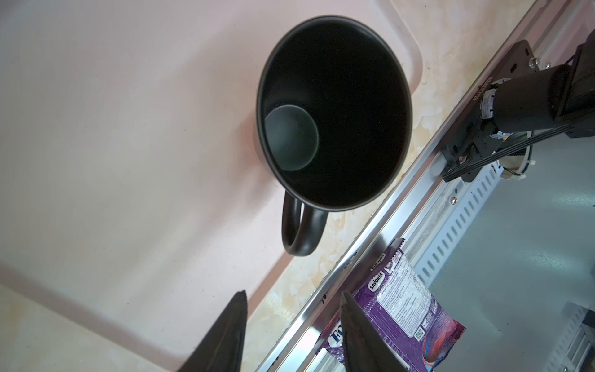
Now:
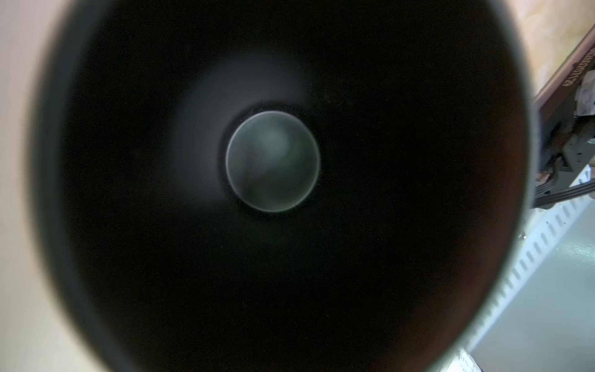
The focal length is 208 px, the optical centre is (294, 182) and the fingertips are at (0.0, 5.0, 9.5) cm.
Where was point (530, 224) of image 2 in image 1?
[459, 193]
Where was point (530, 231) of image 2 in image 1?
[460, 198]
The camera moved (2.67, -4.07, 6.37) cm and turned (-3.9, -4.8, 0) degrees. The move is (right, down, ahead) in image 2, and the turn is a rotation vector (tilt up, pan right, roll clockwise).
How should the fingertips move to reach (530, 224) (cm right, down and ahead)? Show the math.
Match in image 1: (459, 193)
Lens distortion: small
Corrected for the turn = (459, 193) rotated by (3.9, 4.8, 0) degrees = (489, 179)
Parallax in y = 179 - 224 = -45 px
Pixels from centre = 179 - 182 = -3 px
Depth = (focal length * move down - pixels from centre * move ahead) / parallax = (208 * (-4.07) - (-3) * 6.37) / (-45) = (-846.56 - (-19.11)) / (-45) = -827.45 / (-45) = 18.4 cm
Right of the camera: about 21.0 cm
Down from the camera: about 3.5 cm
From the fingertips = (right, down, depth) - fingertips = (21.0, 3.5, 18.4) - (0.0, 5.0, 9.5) = (21.0, -1.5, 8.9) cm
Would the fingertips close on that exact spot? no
